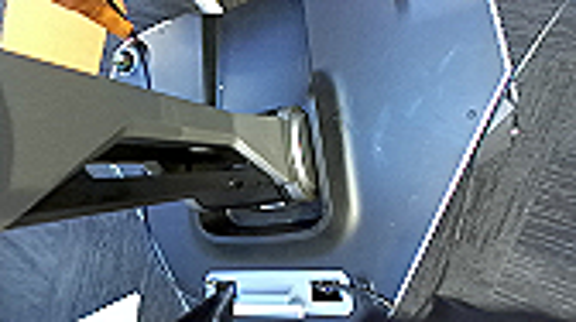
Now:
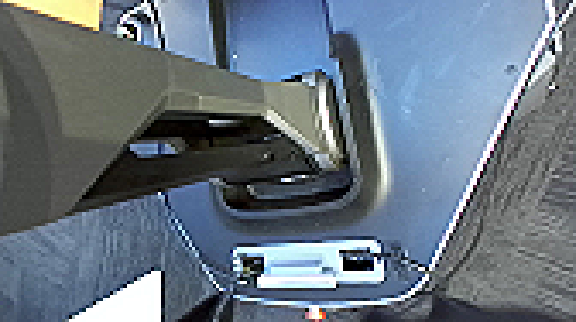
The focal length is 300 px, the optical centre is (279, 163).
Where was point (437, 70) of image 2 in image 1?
[405, 111]
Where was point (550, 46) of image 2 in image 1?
[506, 95]
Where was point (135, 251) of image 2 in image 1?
[116, 273]
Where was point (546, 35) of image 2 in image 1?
[502, 86]
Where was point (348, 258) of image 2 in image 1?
[317, 289]
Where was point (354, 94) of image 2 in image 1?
[328, 128]
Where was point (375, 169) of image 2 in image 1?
[345, 201]
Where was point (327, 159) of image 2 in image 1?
[297, 189]
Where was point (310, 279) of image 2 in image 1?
[279, 308]
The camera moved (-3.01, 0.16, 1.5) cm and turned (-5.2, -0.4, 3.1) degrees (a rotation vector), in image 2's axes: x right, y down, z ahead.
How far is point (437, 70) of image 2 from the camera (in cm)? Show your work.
Match in image 1: (405, 111)
Lens distortion: small
Without the rotation = (405, 111) rotated by (5.2, 0.4, -3.1) degrees = (406, 75)
Shift in x = 406 - 437 = -31 px
Pixels from centre = 406 - 279 = 127 px
Depth = (focal length × move right - pixels from centre × move ahead) / shift = (300 × (-3.01) - 127 × 1.5) / (-31) = (-903 - 190.5) / (-31) = -1093.5 / (-31) = 35.3 cm
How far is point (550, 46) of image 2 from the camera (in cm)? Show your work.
Match in image 1: (506, 95)
Lens distortion: small
Without the rotation = (506, 95) rotated by (5.2, 0.4, -3.1) degrees = (511, 52)
Shift in x = 511 - 550 = -39 px
Pixels from centre = 511 - 279 = 232 px
Depth = (focal length × move right - pixels from centre × move ahead) / shift = (300 × (-3.01) - 232 × 1.5) / (-39) = (-903 - 348) / (-39) = -1251 / (-39) = 32.1 cm
